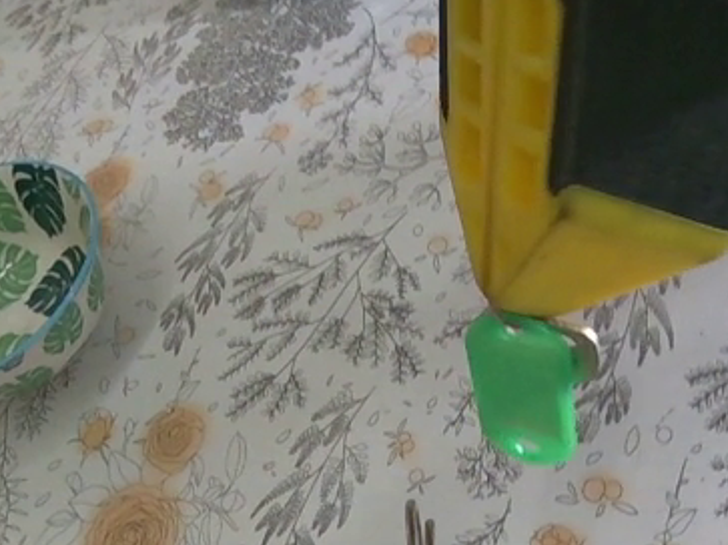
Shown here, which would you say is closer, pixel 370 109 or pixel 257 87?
pixel 370 109

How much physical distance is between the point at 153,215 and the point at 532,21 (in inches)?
12.56

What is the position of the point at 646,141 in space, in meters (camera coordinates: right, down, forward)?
(0.040, -0.018, 0.109)

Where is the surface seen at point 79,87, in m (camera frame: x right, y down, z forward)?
(-0.174, -0.112, 0.502)

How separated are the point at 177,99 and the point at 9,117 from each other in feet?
0.381

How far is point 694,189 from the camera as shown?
0.115m

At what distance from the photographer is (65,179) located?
35.5 cm

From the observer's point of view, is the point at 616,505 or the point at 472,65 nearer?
the point at 472,65

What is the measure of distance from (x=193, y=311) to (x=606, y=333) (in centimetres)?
18.4

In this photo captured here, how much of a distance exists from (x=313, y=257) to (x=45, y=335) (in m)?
0.118

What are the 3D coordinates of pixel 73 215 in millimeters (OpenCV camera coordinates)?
(-131, -25, 364)

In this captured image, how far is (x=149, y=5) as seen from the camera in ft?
1.765

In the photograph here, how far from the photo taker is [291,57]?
46.2cm

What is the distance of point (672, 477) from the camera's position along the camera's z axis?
0.256 m

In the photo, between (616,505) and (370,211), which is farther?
(370,211)

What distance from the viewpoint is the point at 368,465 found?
0.290 metres

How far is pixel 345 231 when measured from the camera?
36.7 cm

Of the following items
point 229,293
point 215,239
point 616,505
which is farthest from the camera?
point 215,239

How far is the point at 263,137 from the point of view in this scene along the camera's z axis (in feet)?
1.395

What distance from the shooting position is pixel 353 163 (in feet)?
1.292

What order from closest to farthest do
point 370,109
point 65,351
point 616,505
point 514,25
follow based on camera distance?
1. point 514,25
2. point 616,505
3. point 65,351
4. point 370,109

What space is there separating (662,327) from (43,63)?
42.7 cm

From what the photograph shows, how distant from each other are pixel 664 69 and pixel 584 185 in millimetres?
18
